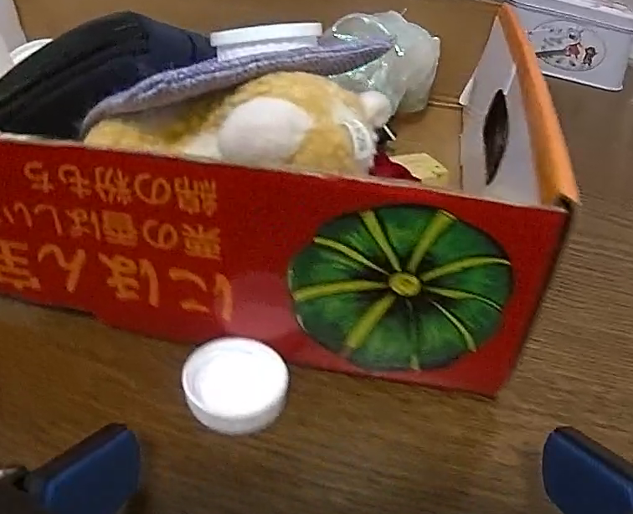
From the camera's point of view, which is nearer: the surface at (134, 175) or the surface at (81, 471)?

the surface at (81, 471)

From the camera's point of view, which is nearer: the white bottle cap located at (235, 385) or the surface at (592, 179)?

the white bottle cap located at (235, 385)

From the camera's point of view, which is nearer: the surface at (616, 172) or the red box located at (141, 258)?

the red box located at (141, 258)

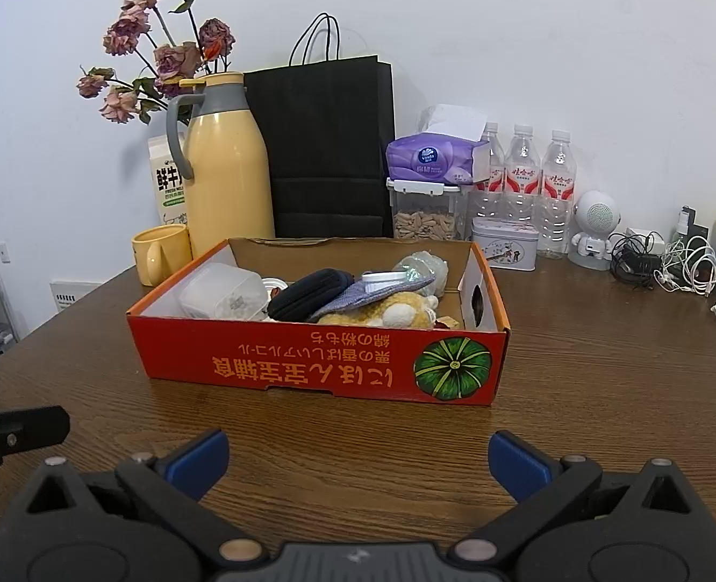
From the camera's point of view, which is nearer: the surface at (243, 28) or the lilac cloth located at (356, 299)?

the lilac cloth located at (356, 299)

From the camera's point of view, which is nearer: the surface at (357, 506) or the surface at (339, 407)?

the surface at (357, 506)

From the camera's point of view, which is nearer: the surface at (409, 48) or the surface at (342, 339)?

the surface at (342, 339)

